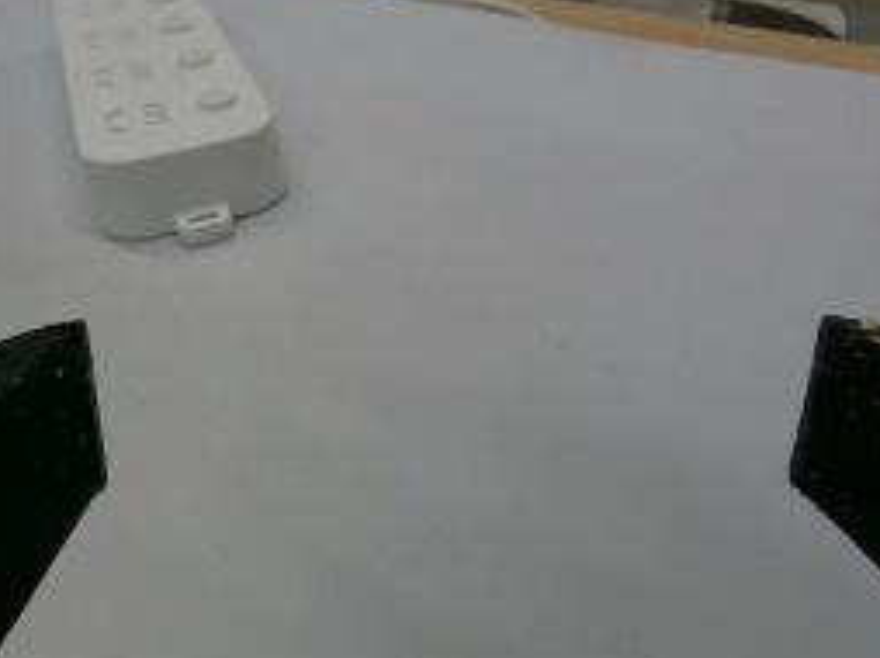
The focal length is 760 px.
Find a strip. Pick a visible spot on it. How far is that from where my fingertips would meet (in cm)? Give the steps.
Where the fingertips would meet: at (439, 365), depth ≈ 11.2 cm
Strip: at (154, 88), depth ≈ 28.4 cm
Forward = object depth - fingertip depth = 28.4 - 11.2 = 17.2 cm
Right of the fingertips ≈ -9.4 cm
Down from the fingertips ≈ -9.5 cm
Distance = √(forward² + right² + down²) = √(17.2² + (-9.4)² + (-9.5)²) = 21.8 cm
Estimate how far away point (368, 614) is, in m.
0.155
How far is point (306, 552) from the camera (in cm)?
16.7
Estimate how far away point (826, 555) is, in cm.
16.2
